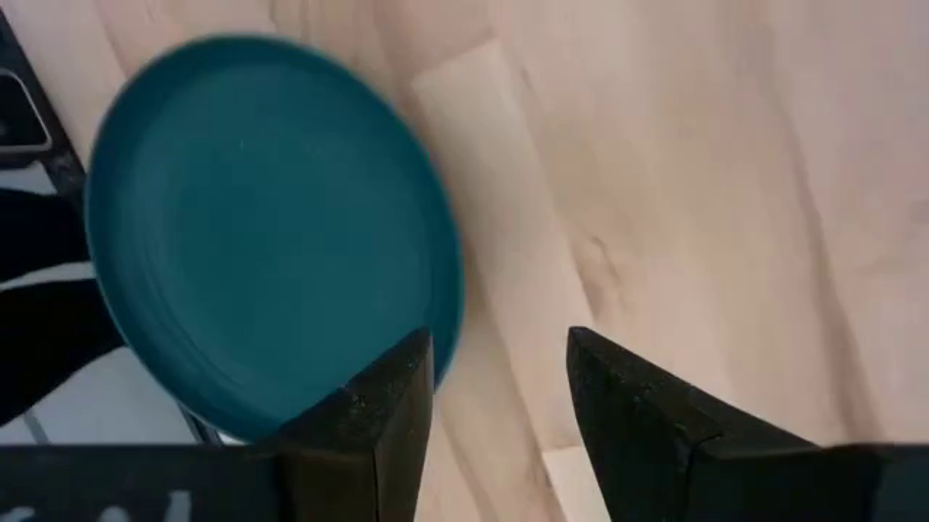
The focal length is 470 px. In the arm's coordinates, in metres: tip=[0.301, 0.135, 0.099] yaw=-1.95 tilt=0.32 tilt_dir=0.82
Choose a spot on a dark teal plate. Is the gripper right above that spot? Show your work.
Dark teal plate: at (269, 231)
Where the gripper would land: (555, 250)
Offset right in the picture ≈ -0.137 m
Offset up in the picture ≈ 0.004 m
Picture right, in the arm's axes = (cos(yaw), sin(yaw)) = (cos(-1.95), sin(-1.95)) = (-0.370, -0.929)
Picture up, in the arm's axes = (-sin(yaw), cos(yaw)) = (0.929, -0.370)
Move = offset right · picture right + offset up · picture up = -0.137 · (-0.370, -0.929) + 0.004 · (0.929, -0.370) = (0.054, 0.126) m
Target = tip + move = (0.301, 0.135) + (0.054, 0.126) = (0.355, 0.261) m
Length of the move = √(0.054² + 0.126²) = 0.137 m
Lined up (within 0.02 m)? 0.137 ≥ 0.02, so no
